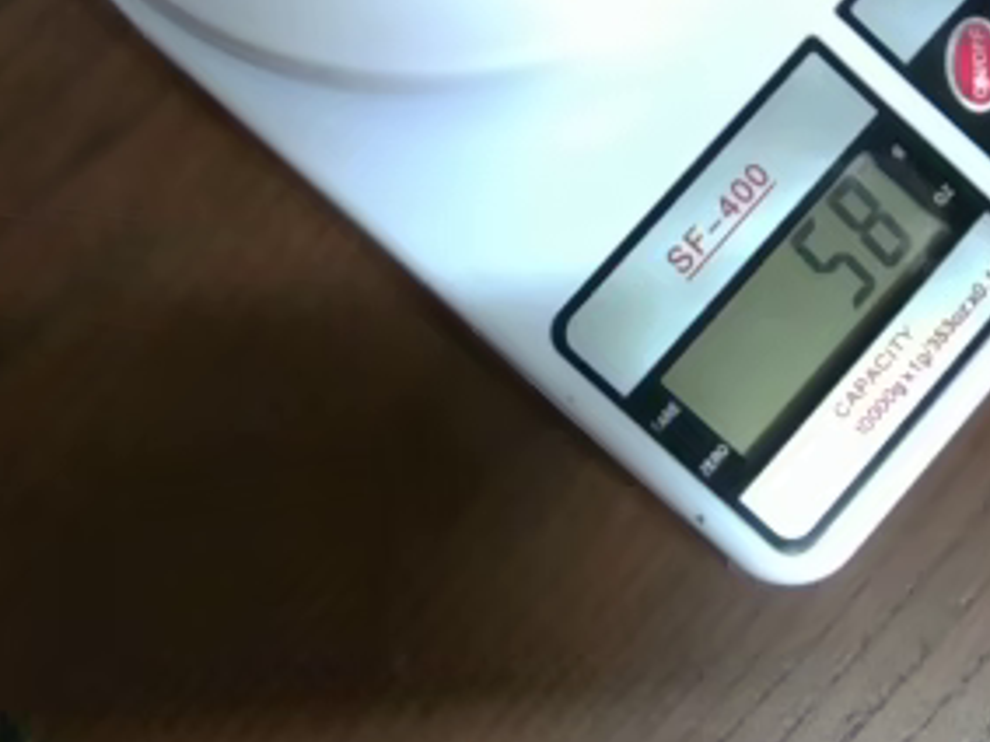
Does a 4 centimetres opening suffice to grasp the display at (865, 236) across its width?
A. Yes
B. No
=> A
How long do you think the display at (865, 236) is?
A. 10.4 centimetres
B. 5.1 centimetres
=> B
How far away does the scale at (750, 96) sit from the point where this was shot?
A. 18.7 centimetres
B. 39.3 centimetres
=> A
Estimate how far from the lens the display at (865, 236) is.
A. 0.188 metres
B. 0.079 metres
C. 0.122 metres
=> A
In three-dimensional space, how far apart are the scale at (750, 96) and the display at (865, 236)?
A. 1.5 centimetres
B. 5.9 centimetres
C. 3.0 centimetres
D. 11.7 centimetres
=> C
